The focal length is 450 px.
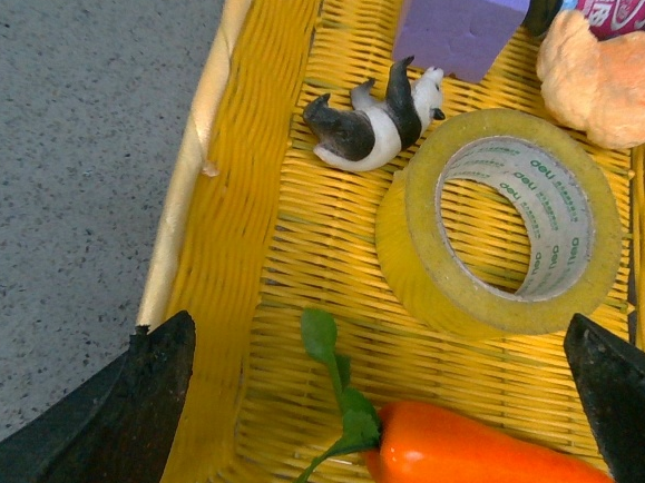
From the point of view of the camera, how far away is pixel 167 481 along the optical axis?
0.154 m

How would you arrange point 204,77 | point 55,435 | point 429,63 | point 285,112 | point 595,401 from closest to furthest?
point 55,435 → point 595,401 → point 204,77 → point 285,112 → point 429,63

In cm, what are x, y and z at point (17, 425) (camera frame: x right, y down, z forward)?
(-13.5, 8.2, 19.7)

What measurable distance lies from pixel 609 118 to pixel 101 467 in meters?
0.277

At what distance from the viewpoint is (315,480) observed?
7.81 inches

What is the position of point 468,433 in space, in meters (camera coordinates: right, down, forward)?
(0.063, 0.083, 0.188)

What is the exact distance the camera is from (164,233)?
0.157m

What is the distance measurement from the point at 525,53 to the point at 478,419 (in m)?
0.230

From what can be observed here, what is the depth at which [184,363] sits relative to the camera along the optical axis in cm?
9.4

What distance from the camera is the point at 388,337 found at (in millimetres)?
224

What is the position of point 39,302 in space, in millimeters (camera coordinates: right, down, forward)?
(-134, 29, 213)

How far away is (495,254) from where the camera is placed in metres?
0.247

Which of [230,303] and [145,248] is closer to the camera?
[230,303]

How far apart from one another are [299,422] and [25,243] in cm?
15.9

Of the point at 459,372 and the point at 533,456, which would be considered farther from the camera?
the point at 459,372

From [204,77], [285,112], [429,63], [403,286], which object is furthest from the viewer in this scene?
[429,63]

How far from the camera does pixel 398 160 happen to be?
256 mm

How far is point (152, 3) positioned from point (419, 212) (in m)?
0.208

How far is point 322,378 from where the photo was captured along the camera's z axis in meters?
0.211

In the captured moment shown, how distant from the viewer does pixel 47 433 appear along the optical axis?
65 millimetres

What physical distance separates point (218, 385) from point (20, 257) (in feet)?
0.392

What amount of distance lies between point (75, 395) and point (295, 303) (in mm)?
150

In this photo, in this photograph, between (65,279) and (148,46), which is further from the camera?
(148,46)
